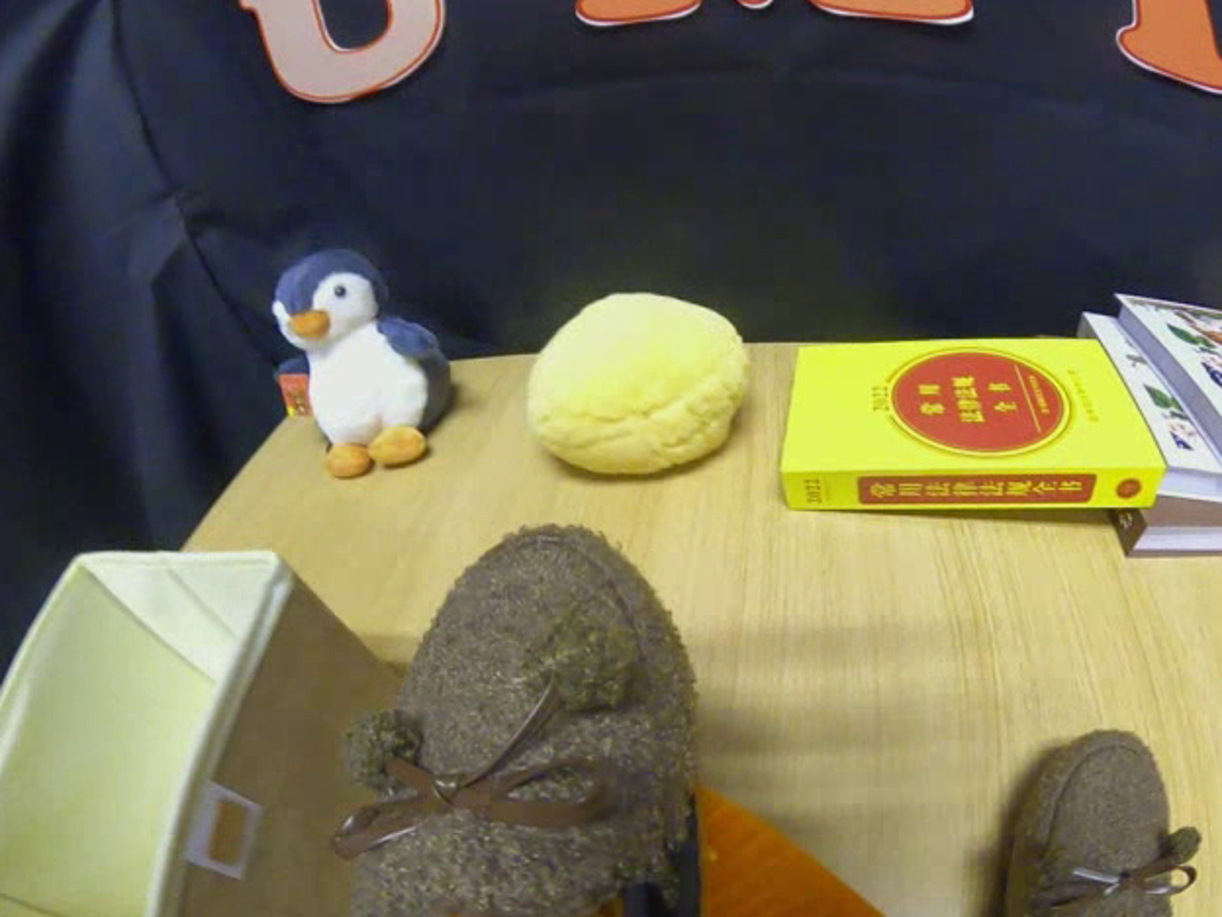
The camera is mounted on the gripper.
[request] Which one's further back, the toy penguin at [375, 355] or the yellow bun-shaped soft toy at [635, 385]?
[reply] toy penguin
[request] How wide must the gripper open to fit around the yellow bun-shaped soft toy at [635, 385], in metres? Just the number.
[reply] 0.153
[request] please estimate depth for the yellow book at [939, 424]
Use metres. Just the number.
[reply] 0.400
